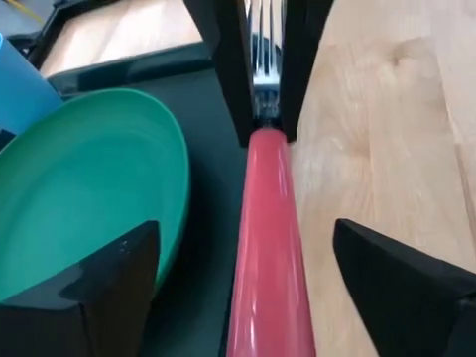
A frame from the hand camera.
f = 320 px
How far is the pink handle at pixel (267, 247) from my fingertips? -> 3.4 cm
